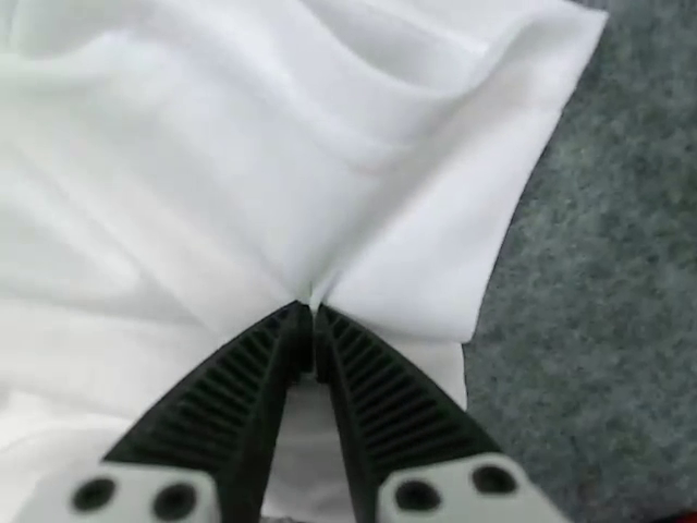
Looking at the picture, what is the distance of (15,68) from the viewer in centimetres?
9.7

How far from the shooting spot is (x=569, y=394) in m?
0.134

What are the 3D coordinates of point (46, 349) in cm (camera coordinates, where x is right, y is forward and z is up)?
(-7.3, 12.2, -2.3)

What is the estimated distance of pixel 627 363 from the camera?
0.429 ft

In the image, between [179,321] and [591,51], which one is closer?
[591,51]

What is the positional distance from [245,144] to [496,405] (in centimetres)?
9.4

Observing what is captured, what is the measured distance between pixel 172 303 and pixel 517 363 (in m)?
0.089

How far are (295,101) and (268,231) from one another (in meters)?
0.029

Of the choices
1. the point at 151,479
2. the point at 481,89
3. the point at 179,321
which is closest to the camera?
the point at 151,479

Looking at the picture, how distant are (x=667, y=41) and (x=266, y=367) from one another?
10.6cm

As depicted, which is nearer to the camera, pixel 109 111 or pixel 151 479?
pixel 151 479

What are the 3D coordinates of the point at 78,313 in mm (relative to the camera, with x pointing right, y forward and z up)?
(-64, 120, -14)

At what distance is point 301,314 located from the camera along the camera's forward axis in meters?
0.118

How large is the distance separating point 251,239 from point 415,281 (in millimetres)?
39

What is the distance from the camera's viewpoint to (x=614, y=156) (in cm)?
10.9

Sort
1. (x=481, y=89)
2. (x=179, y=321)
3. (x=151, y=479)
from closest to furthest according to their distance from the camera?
(x=151, y=479) < (x=481, y=89) < (x=179, y=321)

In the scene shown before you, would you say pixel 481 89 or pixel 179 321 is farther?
pixel 179 321

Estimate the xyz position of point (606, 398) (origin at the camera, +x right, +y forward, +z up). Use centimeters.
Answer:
(7.2, 13.5, -3.9)

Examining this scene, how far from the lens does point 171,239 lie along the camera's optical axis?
113mm

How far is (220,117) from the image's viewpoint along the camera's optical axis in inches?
4.02

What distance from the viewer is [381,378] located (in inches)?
3.97

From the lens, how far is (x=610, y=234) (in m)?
0.116

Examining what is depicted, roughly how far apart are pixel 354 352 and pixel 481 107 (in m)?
0.058
